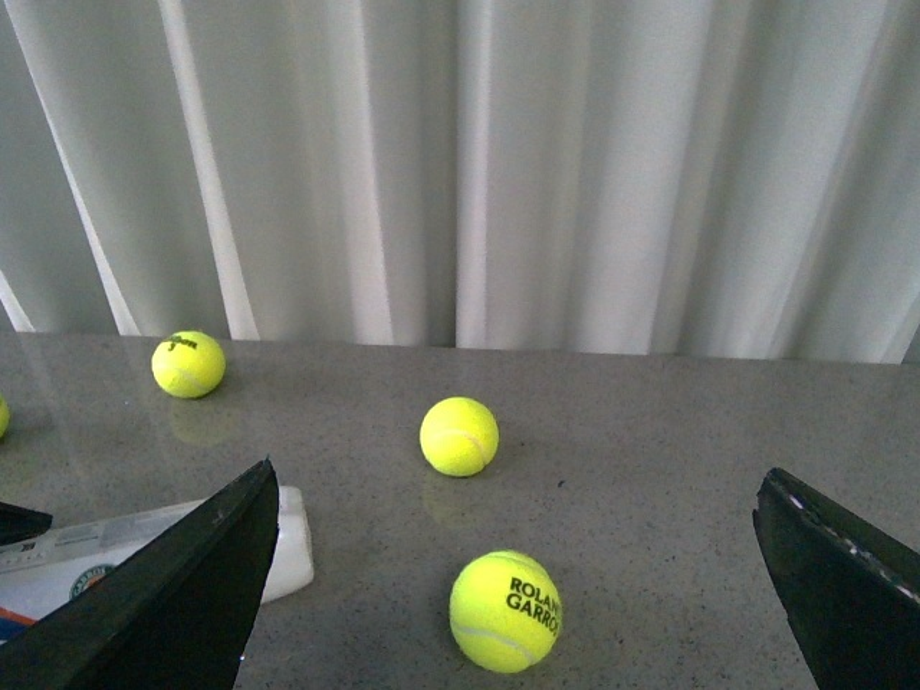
> How far to the left or right of where the gripper is pointing is the ball at column 506, row 607 (cm)? Use a full sentence.
Taken left-right from the claw, the ball at column 506, row 607 is located 1.8cm to the right.
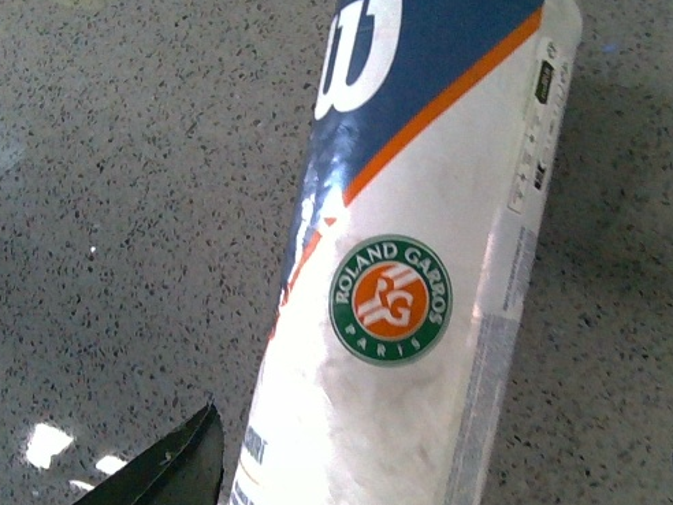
> How far to the left or right of where the gripper is pointing is the can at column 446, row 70 (cm)? Use a full sentence.
Taken left-right from the claw, the can is located 0.4cm to the right.
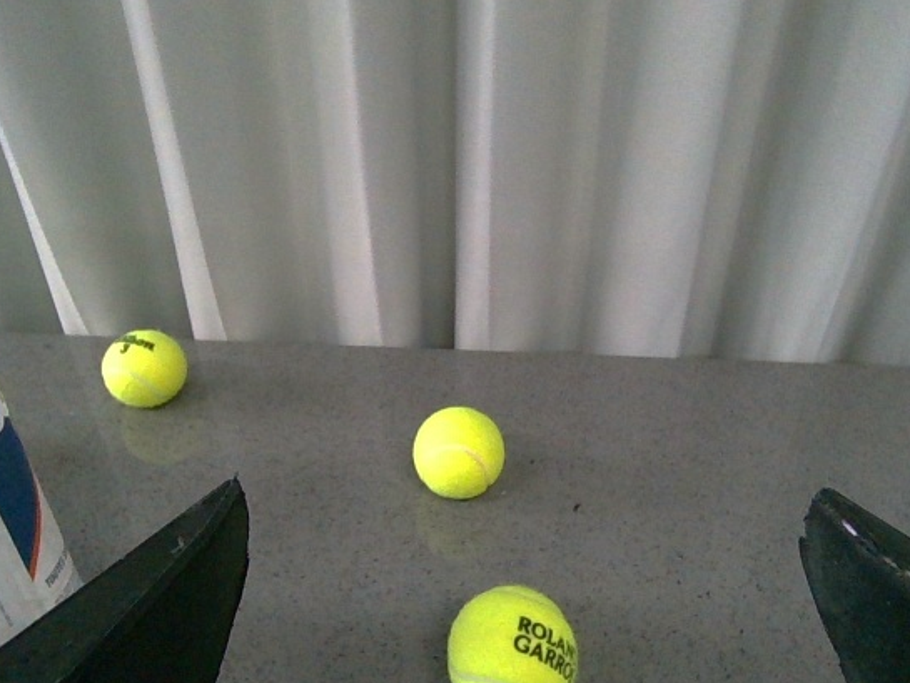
> How far to the left or right of where the gripper is pointing is the ball at column 513, row 647 (cm)? Use a full sentence.
Taken left-right from the claw, the ball at column 513, row 647 is located 1.8cm to the right.
